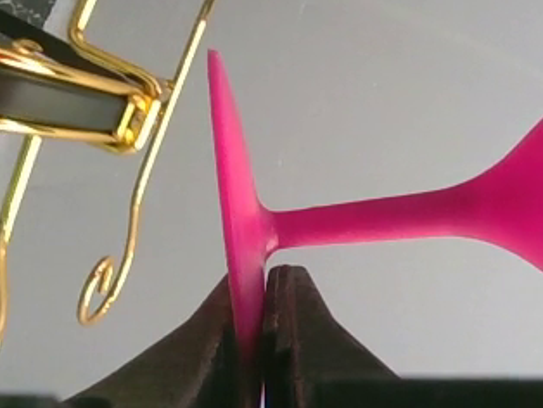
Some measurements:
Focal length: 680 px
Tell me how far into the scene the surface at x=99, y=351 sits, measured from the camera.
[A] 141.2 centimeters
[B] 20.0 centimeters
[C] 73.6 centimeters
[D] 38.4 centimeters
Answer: [C] 73.6 centimeters
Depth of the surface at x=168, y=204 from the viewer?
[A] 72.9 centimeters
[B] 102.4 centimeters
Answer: [A] 72.9 centimeters
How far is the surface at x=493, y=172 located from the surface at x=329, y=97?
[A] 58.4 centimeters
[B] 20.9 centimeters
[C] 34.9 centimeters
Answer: [A] 58.4 centimeters
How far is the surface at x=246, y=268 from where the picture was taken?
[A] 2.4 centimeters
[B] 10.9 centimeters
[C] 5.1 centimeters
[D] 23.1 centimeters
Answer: [B] 10.9 centimeters
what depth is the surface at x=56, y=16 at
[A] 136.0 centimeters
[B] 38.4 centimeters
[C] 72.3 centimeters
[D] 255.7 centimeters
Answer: [C] 72.3 centimeters
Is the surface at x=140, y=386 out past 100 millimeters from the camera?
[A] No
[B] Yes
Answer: [A] No
